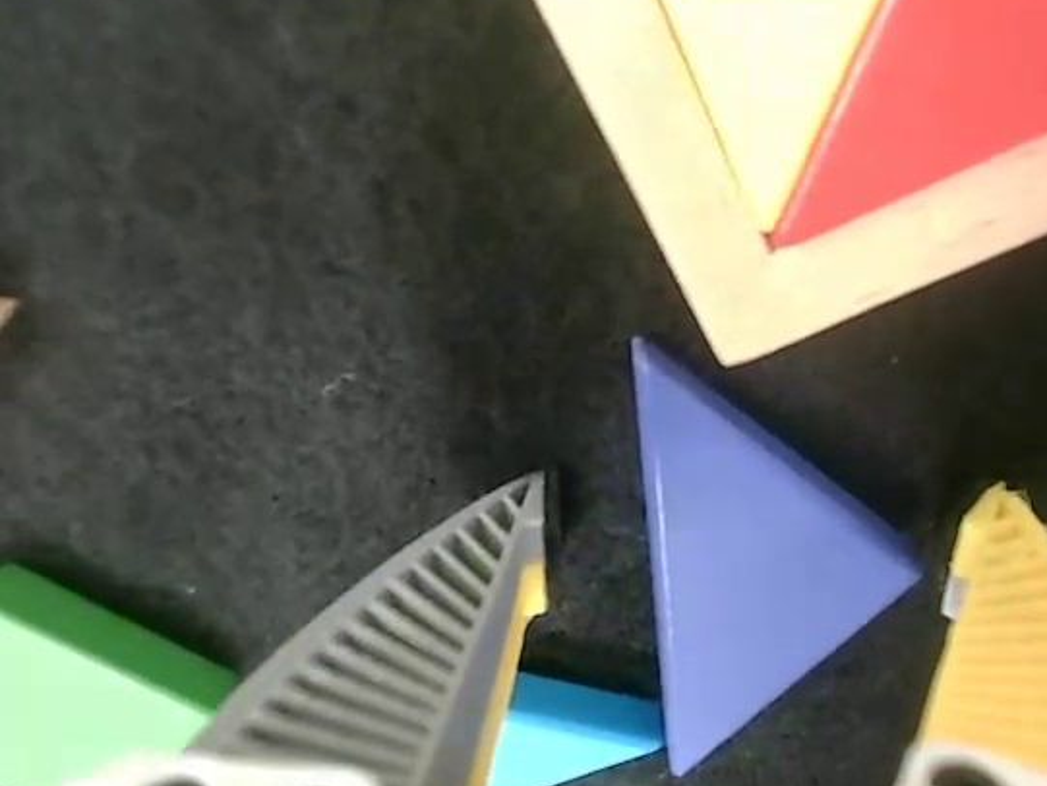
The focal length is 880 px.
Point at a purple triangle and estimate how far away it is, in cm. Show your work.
Position in the image: (744, 570)
Edge pixels: (651, 558), (897, 536)
Size in the image = √((897 - 651)² + (558 - 536)²) = 247 px
Physical size ≈ 3.2 cm
Distance = focal length · physical size / size in the image = 880 · 3.2 / 247 = 11.4 cm
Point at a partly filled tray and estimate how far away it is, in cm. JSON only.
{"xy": [641, 124], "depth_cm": 8.7}
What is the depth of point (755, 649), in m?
0.119
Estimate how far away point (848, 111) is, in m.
0.086
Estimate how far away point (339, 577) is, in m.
0.122
